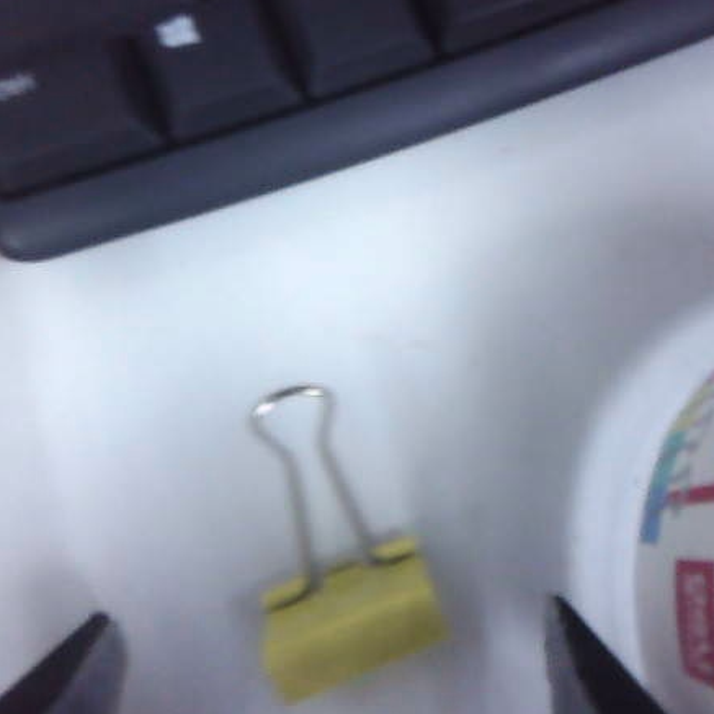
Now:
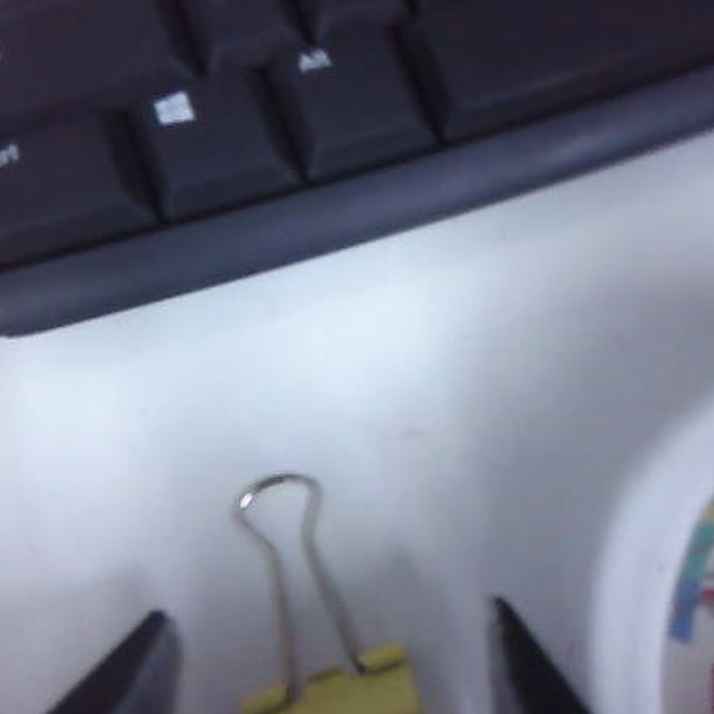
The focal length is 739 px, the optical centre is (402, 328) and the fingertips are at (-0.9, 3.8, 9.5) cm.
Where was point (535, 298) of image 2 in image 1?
[537, 212]
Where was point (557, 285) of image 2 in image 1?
[559, 199]
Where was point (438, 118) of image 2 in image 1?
[437, 31]
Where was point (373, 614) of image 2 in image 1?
[384, 511]
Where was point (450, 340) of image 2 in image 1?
[453, 257]
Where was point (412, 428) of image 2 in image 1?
[416, 343]
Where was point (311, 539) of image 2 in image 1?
[325, 443]
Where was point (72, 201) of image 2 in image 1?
[84, 127]
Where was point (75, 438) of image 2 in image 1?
[95, 357]
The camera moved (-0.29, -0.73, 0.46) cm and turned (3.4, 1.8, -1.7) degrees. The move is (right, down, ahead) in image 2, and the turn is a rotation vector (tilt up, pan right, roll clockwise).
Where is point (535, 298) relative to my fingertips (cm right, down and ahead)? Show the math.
In image 1: (537, 212)
Lens distortion: small
Corrected for the turn = (537, 212) rotated by (-3.4, -1.8, 1.7) degrees = (515, 261)
Parallax in y = 261 − 298 = -37 px
Pixels from centre = 261 − 328 = -67 px
Depth = (focal length × move down − pixels from centre × move ahead) / parallax = (739 × (-0.73) − (-67) × 0.46) / (-37) = (-539.47 − (-30.82)) / (-37) = -508.65 / (-37) = 13.7 cm
Right of the camera = (x − centre x) × depth / focal length = (535 − 402) × 13.7 / 739 = 2.5 cm
Down from the camera = (y − centre y) × depth / focal length = (298 − 328) × 13.7 / 739 = -0.6 cm
Offset = (right, down, depth) − fingertips = (2.5, -0.6, 13.7) − (-0.9, 3.8, 9.5) = (3.4, -4.4, 4.2) cm
Between the fingers? no
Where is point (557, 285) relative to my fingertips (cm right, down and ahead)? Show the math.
In image 1: (559, 199)
Lens distortion: small
Corrected for the turn = (559, 199) rotated by (-3.4, -1.8, 1.7) degrees = (537, 249)
Parallax in y = 249 − 285 = -36 px
Pixels from centre = 249 − 328 = -79 px
Depth = (focal length × move down − pixels from centre × move ahead) / parallax = (739 × (-0.73) − (-79) × 0.46) / (-36) = (-539.47 − (-36.34)) / (-36) = -503.13 / (-36) = 14.0 cm
Right of the camera = (x − centre x) × depth / focal length = (557 − 402) × 14.0 / 739 = 2.9 cm
Down from the camera = (y − centre y) × depth / focal length = (285 − 328) × 14.0 / 739 = -0.8 cm
Offset = (right, down, depth) − fingertips = (2.9, -0.8, 14.0) − (-0.9, 3.8, 9.5) = (3.8, -4.6, 4.5) cm
Between the fingers? no
